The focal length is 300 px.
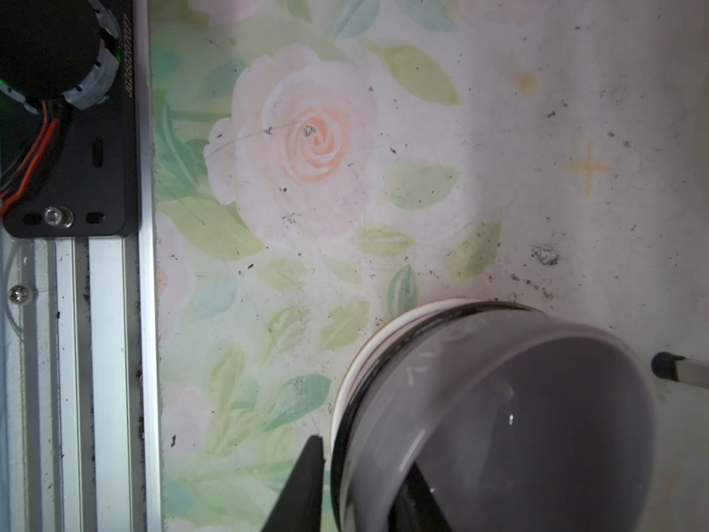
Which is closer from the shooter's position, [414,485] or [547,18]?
[414,485]

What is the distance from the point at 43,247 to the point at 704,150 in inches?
16.57

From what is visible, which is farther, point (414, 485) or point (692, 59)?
point (692, 59)

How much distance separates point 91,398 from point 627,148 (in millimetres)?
371

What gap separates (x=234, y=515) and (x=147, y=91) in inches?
9.79

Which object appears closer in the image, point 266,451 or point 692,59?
point 266,451

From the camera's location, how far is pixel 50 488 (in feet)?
0.57

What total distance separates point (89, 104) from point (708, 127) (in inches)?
15.05

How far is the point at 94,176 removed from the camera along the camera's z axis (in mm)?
174

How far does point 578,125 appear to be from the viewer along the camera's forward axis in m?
0.20

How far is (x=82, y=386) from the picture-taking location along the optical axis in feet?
0.59

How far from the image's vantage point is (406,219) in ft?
0.62

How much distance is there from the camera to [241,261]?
184 millimetres

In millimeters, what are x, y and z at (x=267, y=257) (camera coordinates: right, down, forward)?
(-54, -4, 185)

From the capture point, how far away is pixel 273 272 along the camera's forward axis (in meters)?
0.18

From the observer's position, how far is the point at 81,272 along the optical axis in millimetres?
182

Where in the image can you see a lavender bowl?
(535,415)

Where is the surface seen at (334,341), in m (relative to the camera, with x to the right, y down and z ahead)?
(-0.013, 0.044, 0.184)
